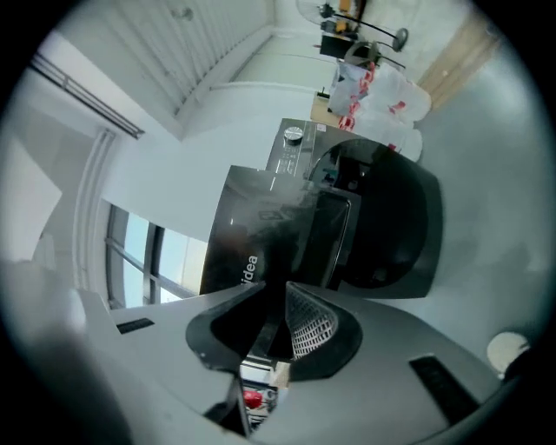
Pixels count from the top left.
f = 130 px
point (186, 116) ↔ point (254, 143) distance (m) ... 1.3
point (163, 287)–point (248, 161) distance (m) ... 2.3
point (227, 138) camera distance (m) ... 1.4
point (163, 287) distance from lens (m) ... 1.6
point (203, 151) observed depth (m) ... 1.4
sensor-to-point (180, 118) distance (m) ... 1.4
